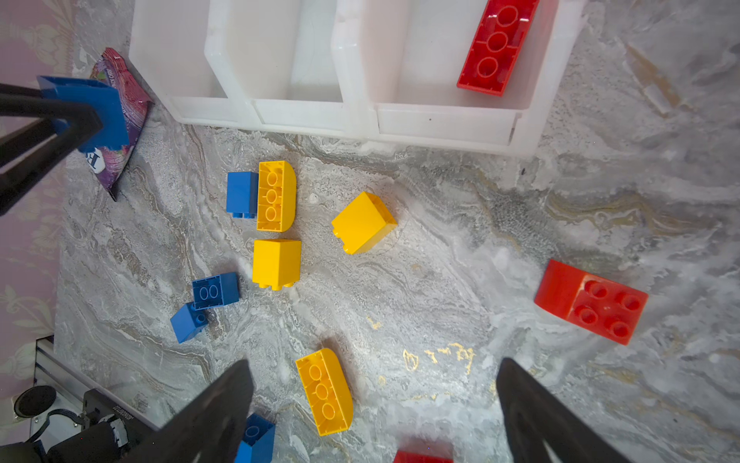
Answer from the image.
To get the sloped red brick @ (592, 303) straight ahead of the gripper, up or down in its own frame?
down

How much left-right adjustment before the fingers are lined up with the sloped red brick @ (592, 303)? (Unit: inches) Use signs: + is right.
5.4

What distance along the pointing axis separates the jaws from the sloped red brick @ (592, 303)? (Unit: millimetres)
64

